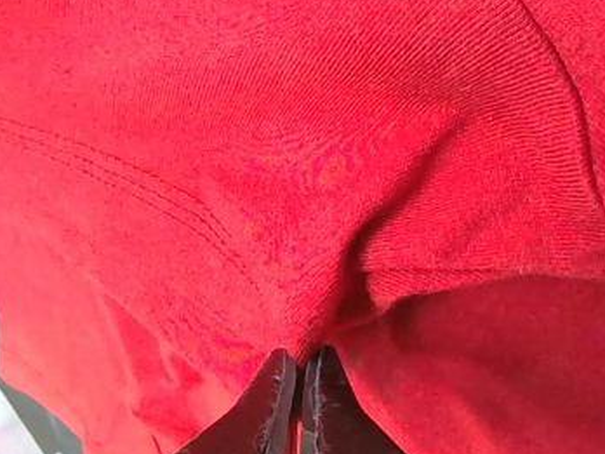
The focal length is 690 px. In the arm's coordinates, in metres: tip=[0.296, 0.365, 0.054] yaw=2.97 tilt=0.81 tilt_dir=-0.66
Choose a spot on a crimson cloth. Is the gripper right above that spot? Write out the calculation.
Crimson cloth: at (513, 127)
Going straight down, the gripper lands at: (343, 337)
Gap right in the picture ≈ 0.037 m
Gap up in the picture ≈ 0.058 m
Picture right, in the arm's axes = (cos(yaw), sin(yaw)) = (cos(2.97), sin(2.97)) = (-0.985, 0.171)
Picture up, in the arm's axes = (-sin(yaw), cos(yaw)) = (-0.171, -0.985)
Move = gap right · picture right + gap up · picture up = 0.037 · (-0.985, 0.171) + 0.058 · (-0.171, -0.985) = (-0.046, -0.051) m
New position = tip + move = (0.296, 0.365) + (-0.046, -0.051) = (0.250, 0.314) m
Length of the move = √((-0.046)² + (-0.051)²) = 0.069 m
Lined up (within 0.02 m)? 0.069 ≥ 0.02, so no
